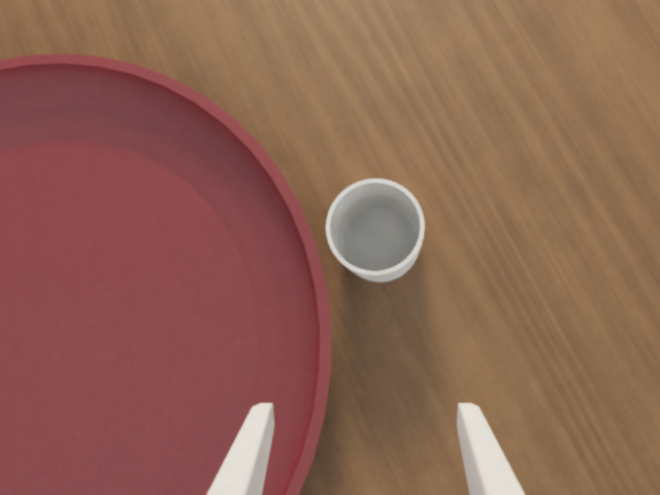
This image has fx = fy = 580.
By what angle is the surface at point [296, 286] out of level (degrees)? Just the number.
29
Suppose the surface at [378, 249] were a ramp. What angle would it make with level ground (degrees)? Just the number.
0
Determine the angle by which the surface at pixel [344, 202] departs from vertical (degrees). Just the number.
2
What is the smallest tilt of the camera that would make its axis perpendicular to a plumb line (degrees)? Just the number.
77
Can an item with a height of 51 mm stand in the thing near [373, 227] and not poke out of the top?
no
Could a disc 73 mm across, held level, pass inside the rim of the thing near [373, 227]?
no
